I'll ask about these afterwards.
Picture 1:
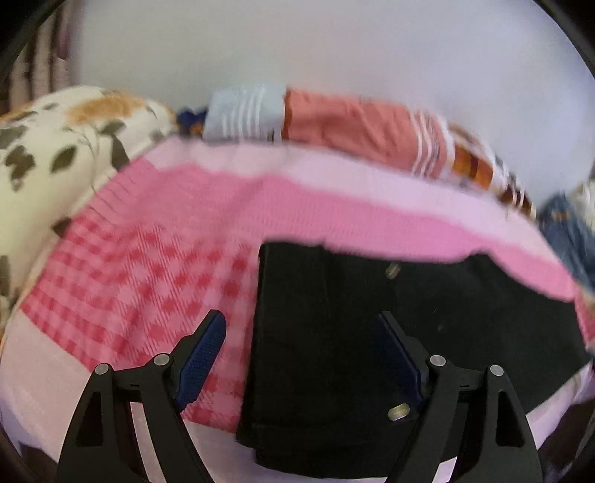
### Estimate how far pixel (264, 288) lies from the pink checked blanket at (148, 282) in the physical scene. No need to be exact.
around 116 mm

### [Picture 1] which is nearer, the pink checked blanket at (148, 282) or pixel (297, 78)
the pink checked blanket at (148, 282)

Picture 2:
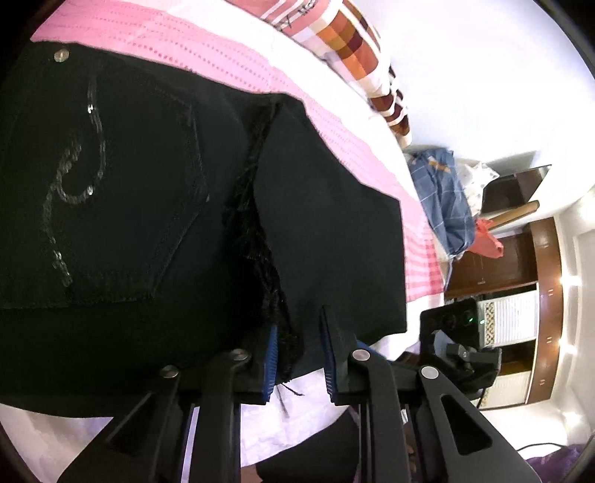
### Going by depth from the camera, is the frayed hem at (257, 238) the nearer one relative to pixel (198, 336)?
no

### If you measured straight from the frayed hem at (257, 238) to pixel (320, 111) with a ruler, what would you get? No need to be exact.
around 250 mm

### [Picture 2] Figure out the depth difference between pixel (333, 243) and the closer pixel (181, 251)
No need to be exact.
around 93 mm

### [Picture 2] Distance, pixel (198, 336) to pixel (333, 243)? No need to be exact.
around 134 mm

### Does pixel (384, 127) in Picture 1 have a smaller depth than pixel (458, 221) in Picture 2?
yes

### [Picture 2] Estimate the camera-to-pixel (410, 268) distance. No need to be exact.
around 459 mm

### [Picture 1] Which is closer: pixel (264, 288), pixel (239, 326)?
pixel (264, 288)

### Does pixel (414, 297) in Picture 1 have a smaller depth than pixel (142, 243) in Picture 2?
no

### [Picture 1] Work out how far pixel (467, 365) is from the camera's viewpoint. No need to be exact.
around 150 mm

